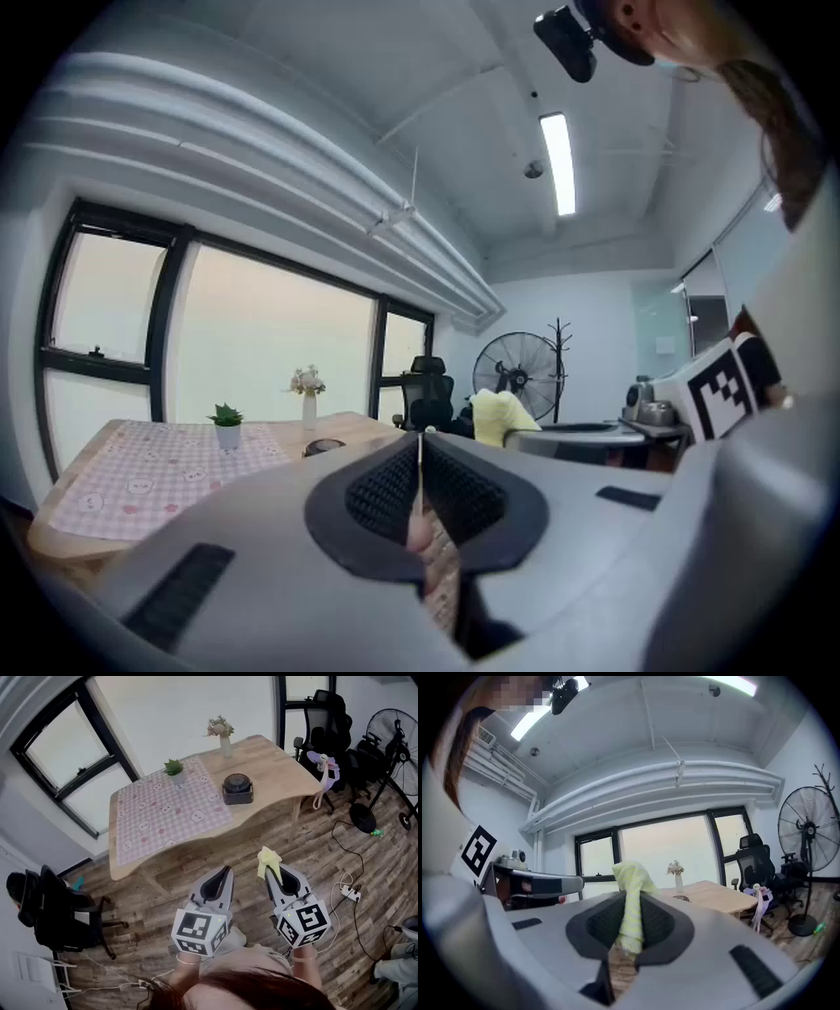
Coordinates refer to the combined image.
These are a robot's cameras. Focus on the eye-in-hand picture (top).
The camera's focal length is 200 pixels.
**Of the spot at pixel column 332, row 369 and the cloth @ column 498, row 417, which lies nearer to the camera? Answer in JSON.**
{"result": "cloth @ column 498, row 417"}

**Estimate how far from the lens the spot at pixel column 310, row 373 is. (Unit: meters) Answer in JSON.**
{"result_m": 0.91}

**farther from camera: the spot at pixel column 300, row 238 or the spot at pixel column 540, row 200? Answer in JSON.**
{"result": "spot at pixel column 540, row 200"}

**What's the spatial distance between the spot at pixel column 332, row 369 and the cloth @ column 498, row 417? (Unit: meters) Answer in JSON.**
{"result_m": 1.71}

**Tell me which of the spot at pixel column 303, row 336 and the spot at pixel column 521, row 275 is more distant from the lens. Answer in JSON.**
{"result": "spot at pixel column 521, row 275"}

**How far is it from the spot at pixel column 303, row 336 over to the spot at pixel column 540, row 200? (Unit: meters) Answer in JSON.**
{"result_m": 3.23}

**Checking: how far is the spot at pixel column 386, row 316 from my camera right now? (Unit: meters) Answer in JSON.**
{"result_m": 2.04}

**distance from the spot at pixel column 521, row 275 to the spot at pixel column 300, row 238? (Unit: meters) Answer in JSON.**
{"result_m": 3.16}

